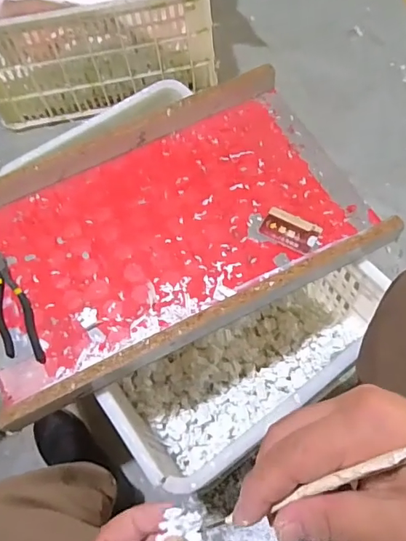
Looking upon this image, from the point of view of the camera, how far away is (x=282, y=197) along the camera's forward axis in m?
0.747

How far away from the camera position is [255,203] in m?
0.747

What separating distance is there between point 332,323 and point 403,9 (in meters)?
1.080

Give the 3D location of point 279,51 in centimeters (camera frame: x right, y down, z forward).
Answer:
(21.5, -62.0, 134.0)

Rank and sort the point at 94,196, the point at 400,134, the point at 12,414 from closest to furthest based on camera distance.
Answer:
the point at 12,414 < the point at 94,196 < the point at 400,134

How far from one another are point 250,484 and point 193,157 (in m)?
0.637

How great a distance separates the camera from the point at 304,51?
52.84 inches

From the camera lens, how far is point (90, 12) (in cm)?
102.3

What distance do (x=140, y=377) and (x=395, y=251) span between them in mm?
617

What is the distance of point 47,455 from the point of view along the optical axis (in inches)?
34.59

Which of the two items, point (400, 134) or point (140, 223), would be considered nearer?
point (140, 223)

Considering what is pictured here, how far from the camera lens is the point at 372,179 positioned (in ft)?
3.752

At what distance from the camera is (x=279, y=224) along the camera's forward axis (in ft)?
2.378

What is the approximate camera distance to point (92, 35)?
108.0 cm

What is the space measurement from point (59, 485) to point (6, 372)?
0.549ft

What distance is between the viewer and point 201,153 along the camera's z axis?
0.796 m

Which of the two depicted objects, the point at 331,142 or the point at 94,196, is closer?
the point at 94,196

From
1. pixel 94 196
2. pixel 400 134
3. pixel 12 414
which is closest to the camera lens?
pixel 12 414

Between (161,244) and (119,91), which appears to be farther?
(119,91)

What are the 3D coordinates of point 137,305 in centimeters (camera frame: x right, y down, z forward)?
(-9.5, 5.0, 68.6)

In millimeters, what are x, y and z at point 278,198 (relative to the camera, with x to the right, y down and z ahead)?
(119, -113, 747)

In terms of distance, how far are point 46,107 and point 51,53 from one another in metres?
0.170

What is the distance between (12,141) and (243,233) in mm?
844
